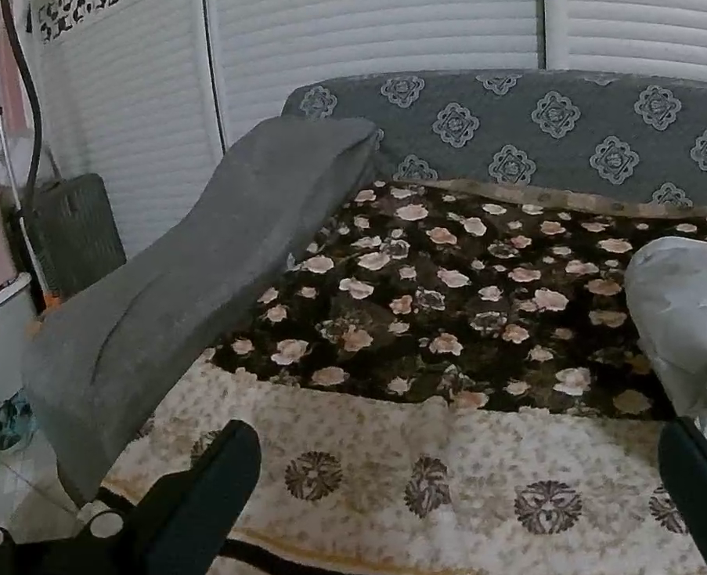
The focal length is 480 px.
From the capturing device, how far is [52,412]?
1.504 ft

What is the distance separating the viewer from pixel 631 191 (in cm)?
74.0

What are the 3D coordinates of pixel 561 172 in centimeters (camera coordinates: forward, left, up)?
(78.5, -36.0, 20.6)

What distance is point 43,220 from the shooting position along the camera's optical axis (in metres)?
1.46

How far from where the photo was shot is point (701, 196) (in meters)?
0.68

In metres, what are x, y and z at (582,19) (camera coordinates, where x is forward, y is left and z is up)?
(0.690, -0.376, 0.478)

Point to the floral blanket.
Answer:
(457, 299)

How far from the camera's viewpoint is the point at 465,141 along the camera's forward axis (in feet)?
2.75

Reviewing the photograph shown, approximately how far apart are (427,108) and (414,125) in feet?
0.14

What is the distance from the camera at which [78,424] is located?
0.45 m

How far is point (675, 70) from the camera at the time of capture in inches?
26.18

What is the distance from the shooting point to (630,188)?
73.8cm
